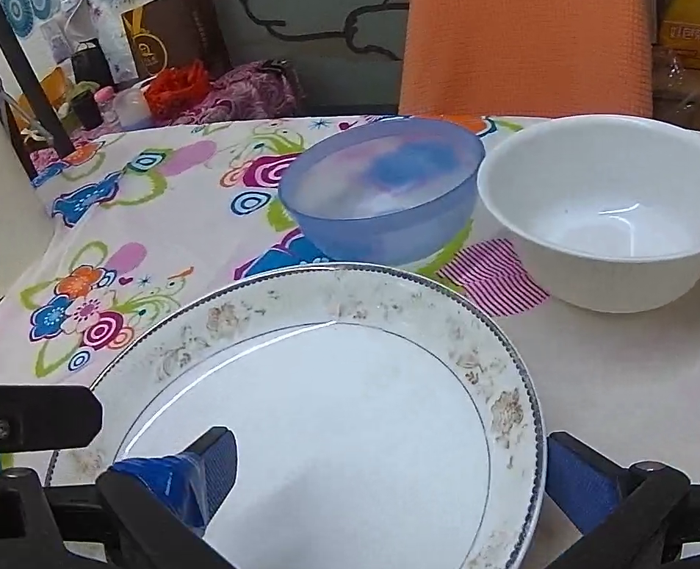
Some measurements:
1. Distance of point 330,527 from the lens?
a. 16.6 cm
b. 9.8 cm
a
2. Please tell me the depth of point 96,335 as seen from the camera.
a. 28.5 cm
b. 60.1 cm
a
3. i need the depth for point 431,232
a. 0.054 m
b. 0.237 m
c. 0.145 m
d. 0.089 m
b
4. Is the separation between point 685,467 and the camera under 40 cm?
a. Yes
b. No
a
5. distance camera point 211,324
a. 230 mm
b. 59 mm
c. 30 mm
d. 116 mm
a
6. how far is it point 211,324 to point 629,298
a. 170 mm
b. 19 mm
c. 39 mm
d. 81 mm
a
